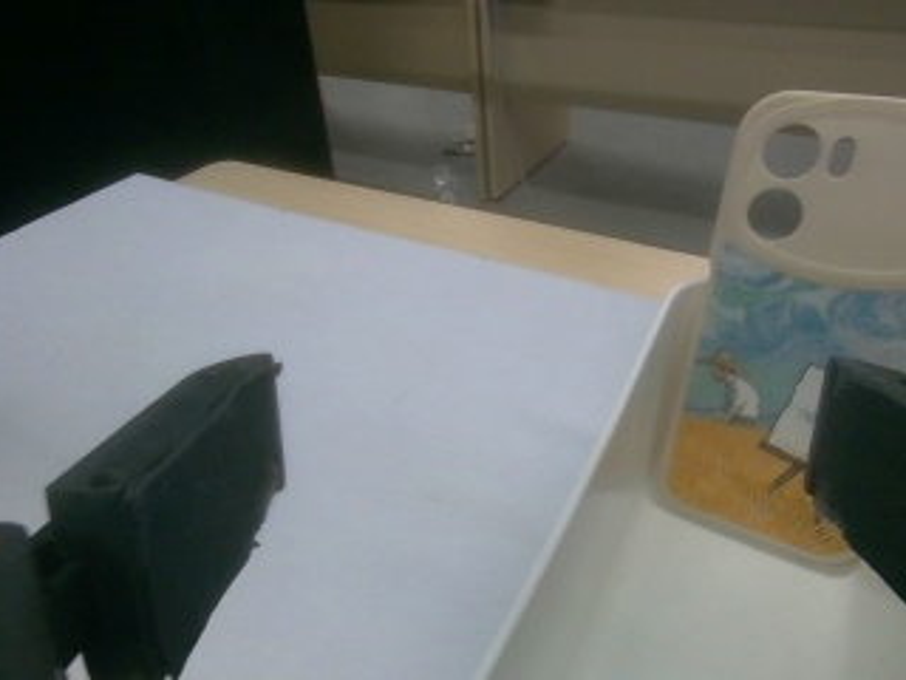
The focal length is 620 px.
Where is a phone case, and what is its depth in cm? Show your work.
Position in the image: (850, 284)
Opposite edges: (776, 544), (891, 99)
Apparent span = sqrt((891 - 776)^2 + (544 - 99)^2) = 460 px
True span ≈ 16.7 cm
Distance from the camera = focal length * true span / apparent span = 620 * 16.7 / 460 = 22.5 cm
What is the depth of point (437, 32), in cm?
170.1
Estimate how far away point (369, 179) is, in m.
2.117
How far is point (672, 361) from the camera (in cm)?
24.9
